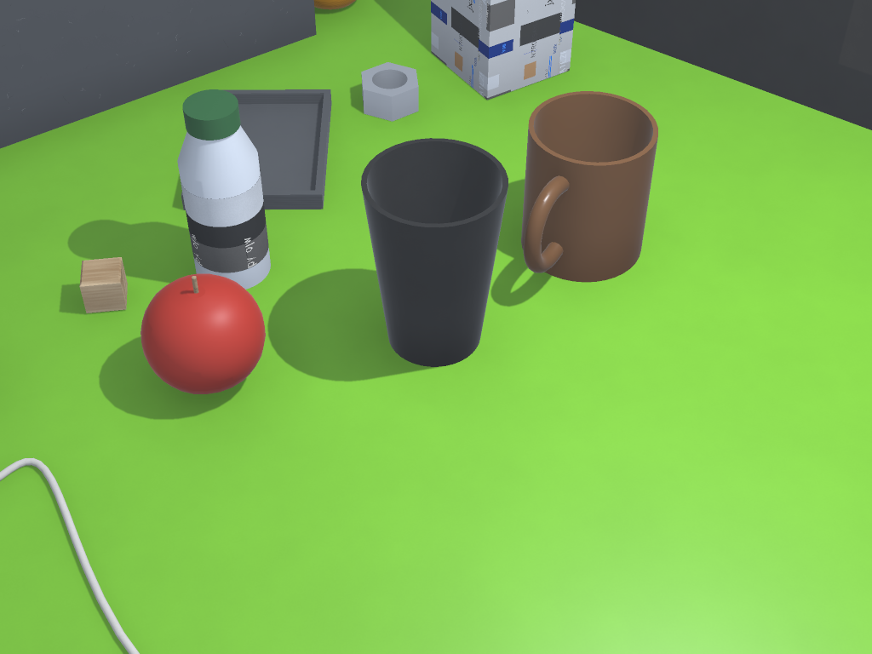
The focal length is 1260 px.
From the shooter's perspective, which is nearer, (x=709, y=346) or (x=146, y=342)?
(x=146, y=342)

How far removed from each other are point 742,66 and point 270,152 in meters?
0.422

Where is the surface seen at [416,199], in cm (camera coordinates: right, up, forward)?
(-1.1, 7.0, 69.5)

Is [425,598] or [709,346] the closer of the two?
[425,598]

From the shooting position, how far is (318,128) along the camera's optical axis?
86.8cm

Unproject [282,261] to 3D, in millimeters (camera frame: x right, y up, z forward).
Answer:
(-94, 40, 771)

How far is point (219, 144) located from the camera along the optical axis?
27.09 inches

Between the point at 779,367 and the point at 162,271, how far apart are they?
367 millimetres

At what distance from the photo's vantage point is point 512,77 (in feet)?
2.946

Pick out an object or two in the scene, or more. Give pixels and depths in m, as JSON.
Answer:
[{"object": "cube", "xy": [103, 284], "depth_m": 0.723}, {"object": "mug", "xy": [587, 192], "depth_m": 0.712}]

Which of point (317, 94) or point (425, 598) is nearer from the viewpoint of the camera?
point (425, 598)

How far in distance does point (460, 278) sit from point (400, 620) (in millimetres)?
177

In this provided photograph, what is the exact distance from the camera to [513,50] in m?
0.883

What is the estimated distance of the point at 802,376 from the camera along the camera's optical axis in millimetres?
701

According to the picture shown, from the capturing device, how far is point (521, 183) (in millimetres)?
828

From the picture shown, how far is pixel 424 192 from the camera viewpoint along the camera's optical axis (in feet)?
2.276

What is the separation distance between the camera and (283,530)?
62.4cm

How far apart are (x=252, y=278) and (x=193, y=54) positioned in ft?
0.777
